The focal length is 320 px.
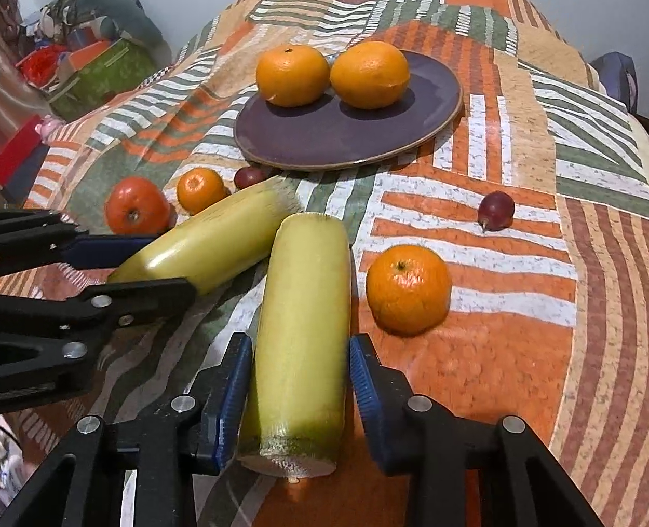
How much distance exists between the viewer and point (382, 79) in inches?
8.10

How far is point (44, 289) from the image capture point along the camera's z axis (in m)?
0.18

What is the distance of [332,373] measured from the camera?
105 mm

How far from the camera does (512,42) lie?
297mm

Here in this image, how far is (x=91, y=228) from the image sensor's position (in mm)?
229

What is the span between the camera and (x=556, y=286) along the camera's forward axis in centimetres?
12.8

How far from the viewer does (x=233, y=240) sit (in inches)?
5.87

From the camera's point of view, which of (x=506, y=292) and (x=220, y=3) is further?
(x=220, y=3)

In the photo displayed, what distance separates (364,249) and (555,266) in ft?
0.34

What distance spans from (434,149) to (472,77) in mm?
129

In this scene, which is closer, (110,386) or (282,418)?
(282,418)

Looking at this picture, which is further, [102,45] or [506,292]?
[102,45]

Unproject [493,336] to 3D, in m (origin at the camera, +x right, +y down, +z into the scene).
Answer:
(0.075, 0.032, 0.126)

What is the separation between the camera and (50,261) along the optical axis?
0.393 feet

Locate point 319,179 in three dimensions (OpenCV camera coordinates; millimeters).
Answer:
(-3, -55, 204)

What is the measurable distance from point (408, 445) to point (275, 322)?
0.07 m

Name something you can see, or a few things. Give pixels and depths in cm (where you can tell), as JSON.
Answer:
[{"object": "worktop", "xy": [619, 285]}, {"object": "tomato", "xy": [136, 205], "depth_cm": 18.7}, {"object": "dark plum", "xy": [249, 177]}, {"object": "purple plate", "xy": [359, 140], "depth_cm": 22.3}]

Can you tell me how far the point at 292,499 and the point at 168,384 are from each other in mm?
78
